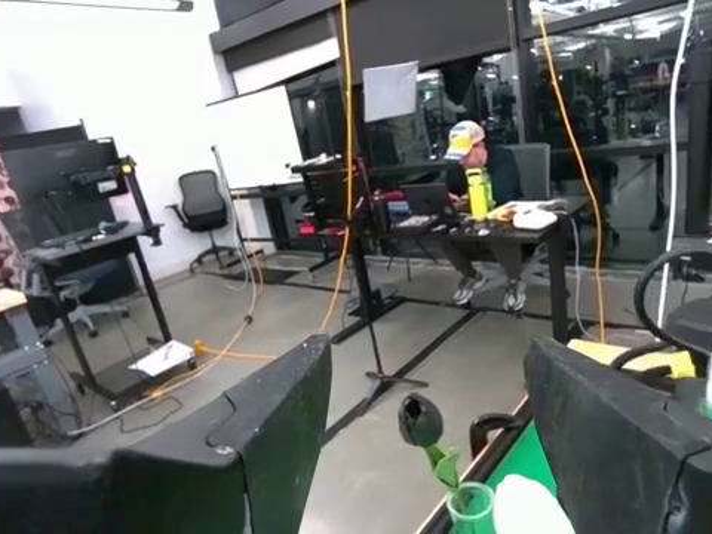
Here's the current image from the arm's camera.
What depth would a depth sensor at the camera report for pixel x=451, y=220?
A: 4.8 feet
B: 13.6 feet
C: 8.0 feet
C: 8.0 feet
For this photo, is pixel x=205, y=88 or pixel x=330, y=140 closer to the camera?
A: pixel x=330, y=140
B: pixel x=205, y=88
A: pixel x=330, y=140
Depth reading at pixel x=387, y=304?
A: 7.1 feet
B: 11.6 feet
B: 11.6 feet
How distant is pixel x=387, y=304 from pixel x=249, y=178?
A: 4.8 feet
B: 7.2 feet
B: 7.2 feet
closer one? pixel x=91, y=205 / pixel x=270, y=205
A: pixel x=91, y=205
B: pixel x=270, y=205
A: pixel x=91, y=205
